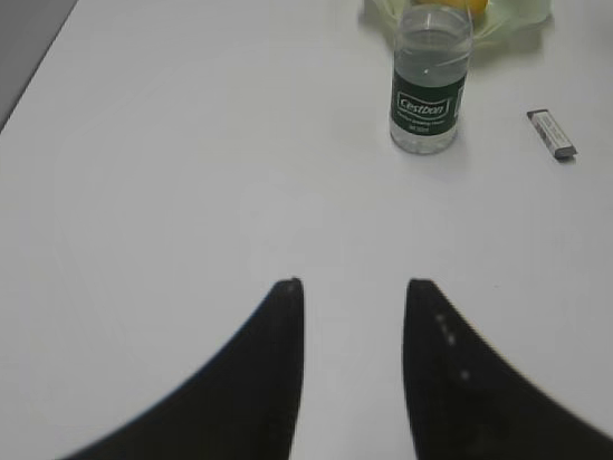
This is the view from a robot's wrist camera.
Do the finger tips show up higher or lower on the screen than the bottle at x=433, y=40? Lower.
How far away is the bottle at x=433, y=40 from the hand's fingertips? 310 mm.
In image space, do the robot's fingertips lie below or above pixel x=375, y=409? Above.
